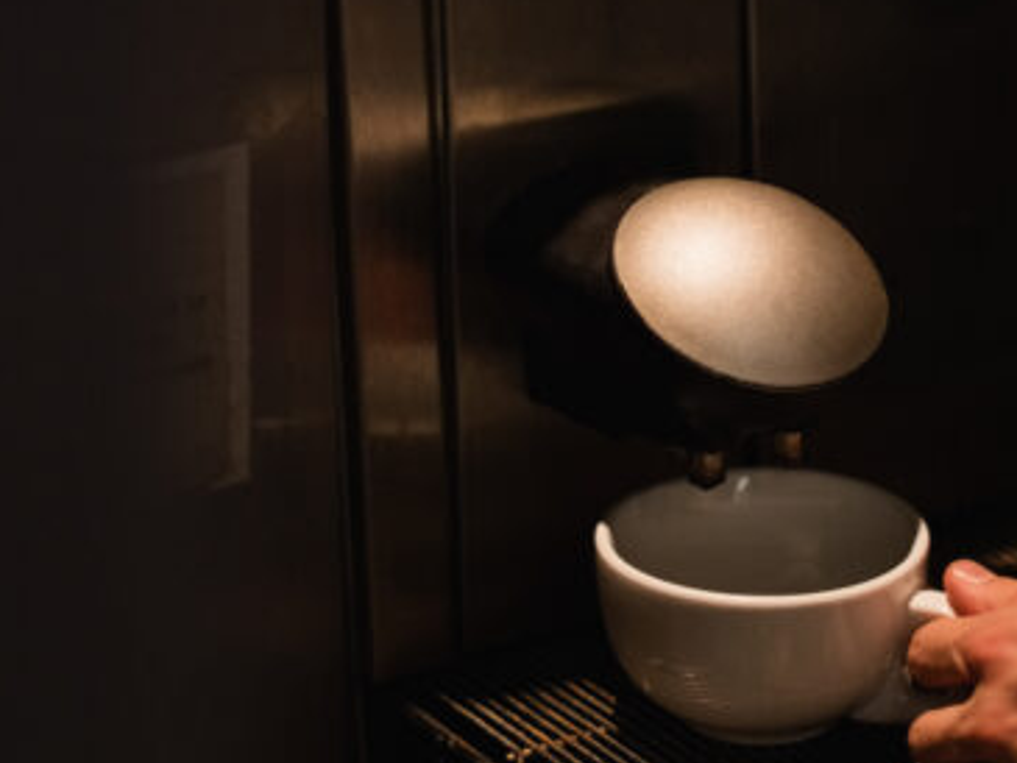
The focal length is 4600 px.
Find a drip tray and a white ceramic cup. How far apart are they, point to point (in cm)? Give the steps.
Drip tray: at (642, 753), depth ≈ 134.8 cm
White ceramic cup: at (767, 602), depth ≈ 130.4 cm
Difference across the image ≈ 6.0 cm
Depth difference = 134.8 − 130.4 = 4.4 cm
Distance = √(difference across the image² + depth difference²) = √(6.0² + 4.4²) = 7.4 cm
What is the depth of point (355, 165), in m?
1.367
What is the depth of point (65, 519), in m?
0.812
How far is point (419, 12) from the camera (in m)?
1.366
